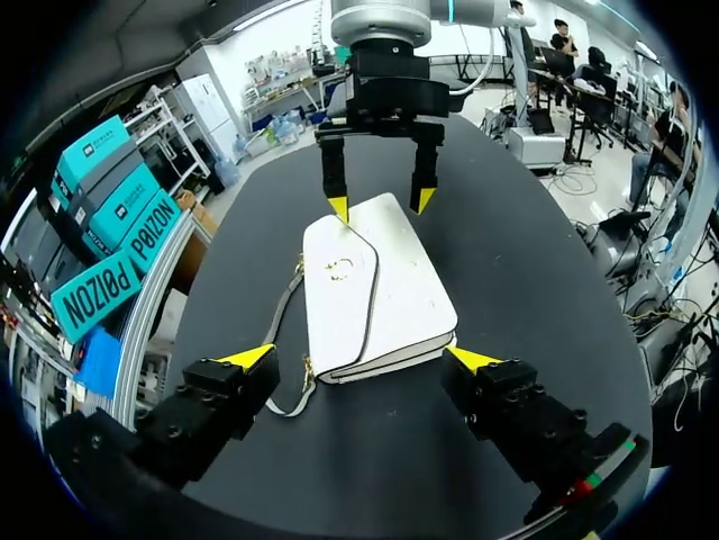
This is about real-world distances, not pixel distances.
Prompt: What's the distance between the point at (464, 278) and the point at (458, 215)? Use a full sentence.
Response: The actual distance between the point at (464, 278) and the point at (458, 215) is close to 11.1 cm.

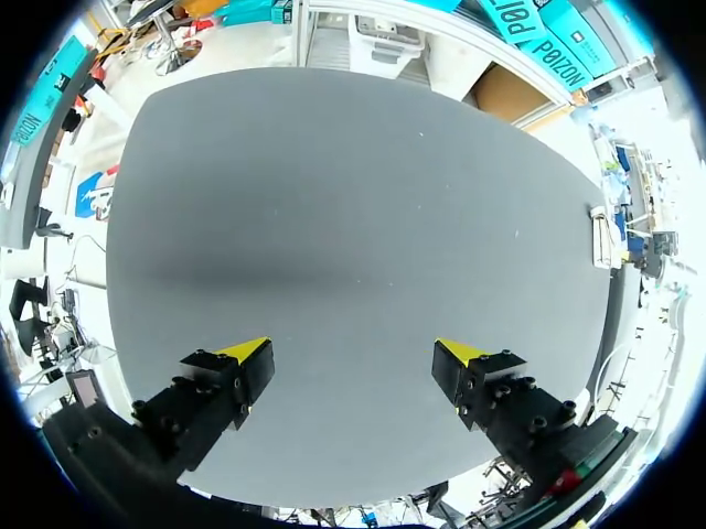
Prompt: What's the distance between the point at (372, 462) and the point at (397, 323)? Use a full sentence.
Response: The actual distance between the point at (372, 462) and the point at (397, 323) is close to 23.2 cm.

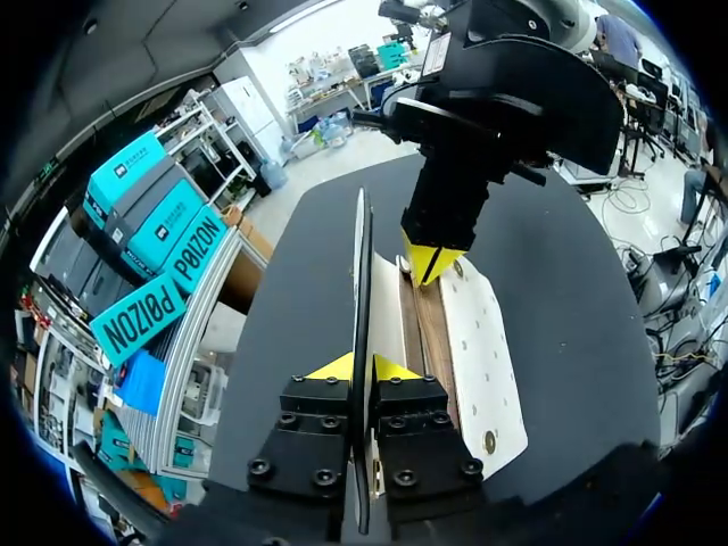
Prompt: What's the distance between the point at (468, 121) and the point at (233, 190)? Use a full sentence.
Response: The actual distance between the point at (468, 121) and the point at (233, 190) is close to 404.5 cm.

